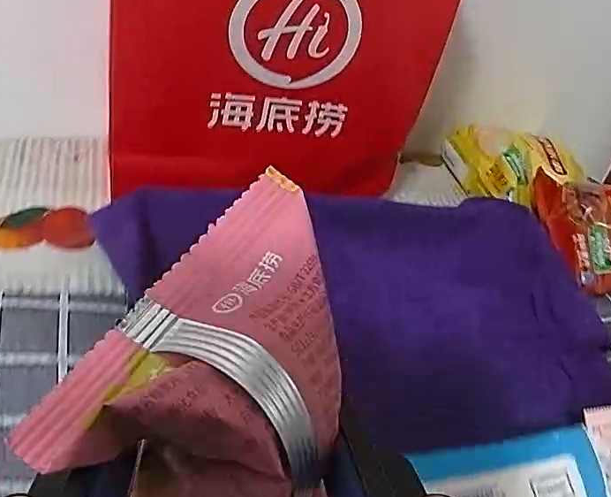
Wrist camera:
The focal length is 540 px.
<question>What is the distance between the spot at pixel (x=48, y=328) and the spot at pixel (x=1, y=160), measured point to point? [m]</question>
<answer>approx. 0.188 m</answer>
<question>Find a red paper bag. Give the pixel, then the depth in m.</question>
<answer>(x=280, y=6), 0.304 m</answer>
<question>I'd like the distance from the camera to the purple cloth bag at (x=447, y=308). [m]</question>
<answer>approx. 0.393 m</answer>
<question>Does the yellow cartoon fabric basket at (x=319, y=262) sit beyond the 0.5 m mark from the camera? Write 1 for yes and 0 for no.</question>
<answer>This photo doesn't show any yellow cartoon fabric basket.</answer>
